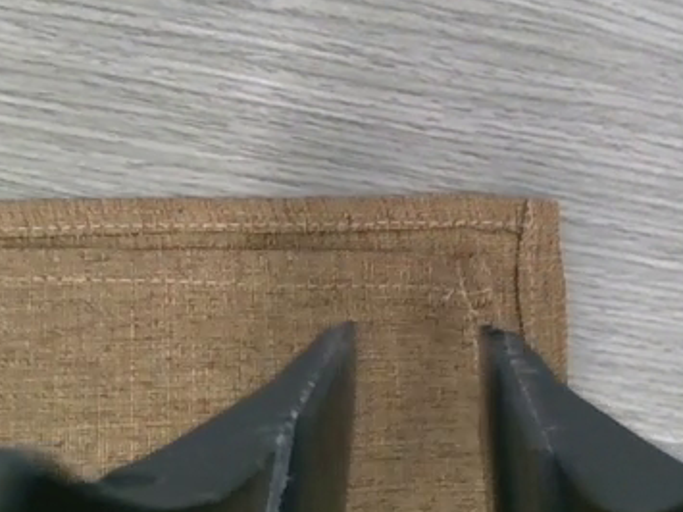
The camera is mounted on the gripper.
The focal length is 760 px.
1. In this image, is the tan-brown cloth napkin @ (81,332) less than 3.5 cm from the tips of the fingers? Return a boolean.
false
